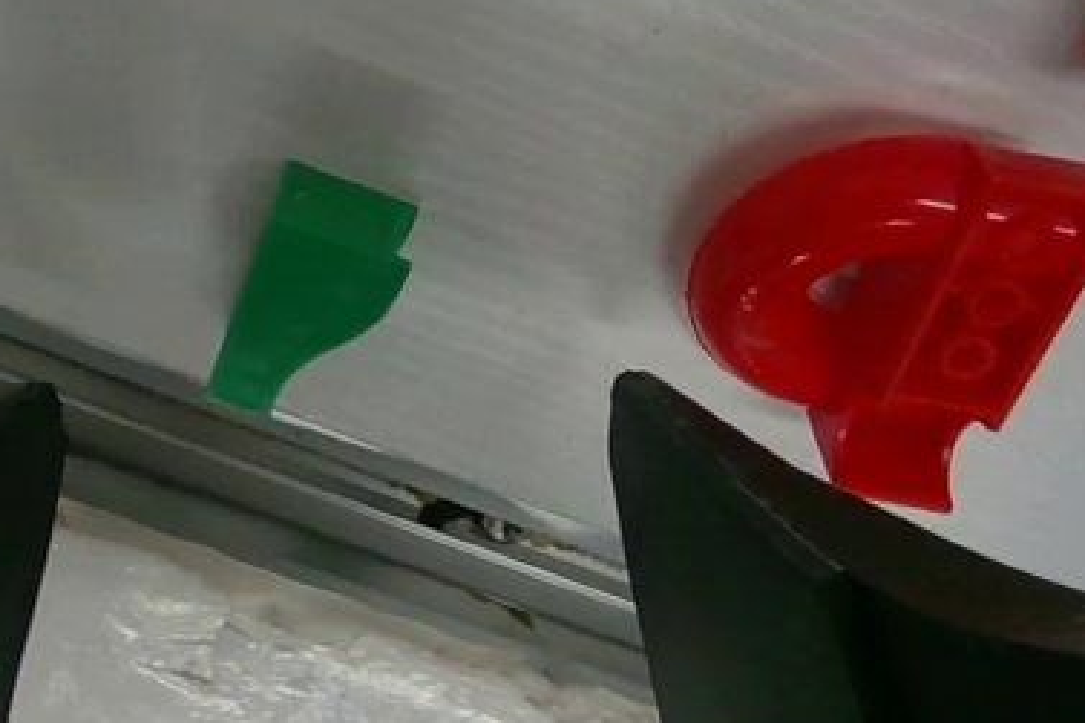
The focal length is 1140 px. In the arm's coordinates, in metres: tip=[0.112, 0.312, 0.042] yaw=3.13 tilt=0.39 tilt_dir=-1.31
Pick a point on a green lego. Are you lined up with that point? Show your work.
Green lego: pixel (326, 272)
Where the gripper would land: (353, 320)
Error right in the picture ≈ -0.001 m
Error up in the picture ≈ 0.017 m
Picture right, in the arm's axes = (cos(yaw), sin(yaw)) = (cos(3.13), sin(3.13)) = (-1.000, 0.012)
Picture up, in the arm's axes = (-sin(yaw), cos(yaw)) = (-0.012, -1.000)
Move = error right * picture right + error up * picture up = -0.001 * (-1.000, 0.012) + 0.017 * (-0.012, -1.000) = (0.001, -0.017) m
Goal = tip + move = (0.112, 0.312) + (0.001, -0.017) = (0.113, 0.295) m
Length of the move = sqrt(0.001^2 + (-0.017)^2) = 0.017 m
Lined up (within 0.02 m)? 0.017 < 0.02, so yes
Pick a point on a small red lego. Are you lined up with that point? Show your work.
Small red lego: pixel (890, 286)
Where the gripper would land: (353, 320)
Error right in the picture ≈ 0.069 m
Error up in the picture ≈ 0.017 m
Picture right, in the arm's axes = (cos(yaw), sin(yaw)) = (cos(3.13), sin(3.13)) = (-1.000, 0.012)
Picture up, in the arm's axes = (-sin(yaw), cos(yaw)) = (-0.012, -1.000)
Move = error right * picture right + error up * picture up = 0.069 * (-1.000, 0.012) + 0.017 * (-0.012, -1.000) = (-0.069, -0.016) m
Goal = tip + move = (0.112, 0.312) + (-0.069, -0.016) = (0.043, 0.296) m
Length of the move = sqrt((-0.069)^2 + (-0.016)^2) = 0.071 m
Lined up (within 0.02 m)? 0.071 >= 0.02, so no
